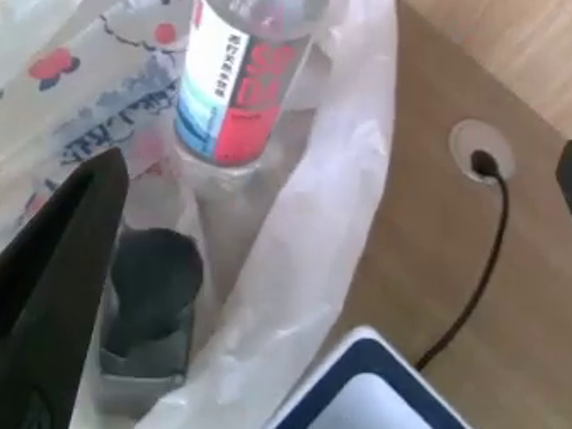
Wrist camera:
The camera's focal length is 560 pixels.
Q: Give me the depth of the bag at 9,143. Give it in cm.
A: 30.8 cm
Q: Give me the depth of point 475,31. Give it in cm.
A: 45.7 cm
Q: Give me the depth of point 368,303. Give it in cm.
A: 37.7 cm
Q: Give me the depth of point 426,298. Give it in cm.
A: 39.4 cm
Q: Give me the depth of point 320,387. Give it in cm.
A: 27.8 cm
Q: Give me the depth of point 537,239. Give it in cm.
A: 44.8 cm
